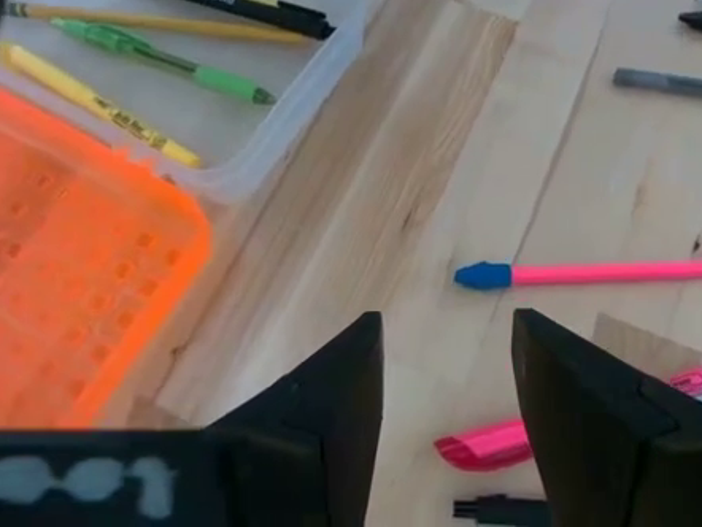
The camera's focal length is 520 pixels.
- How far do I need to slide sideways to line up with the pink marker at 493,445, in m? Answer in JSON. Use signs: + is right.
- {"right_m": 0.024}
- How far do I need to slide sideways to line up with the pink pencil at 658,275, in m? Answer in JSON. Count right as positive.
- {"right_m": 0.104}
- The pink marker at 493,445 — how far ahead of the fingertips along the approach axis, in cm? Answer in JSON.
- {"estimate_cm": 6.7}
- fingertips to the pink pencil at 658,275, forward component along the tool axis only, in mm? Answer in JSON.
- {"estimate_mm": 119}
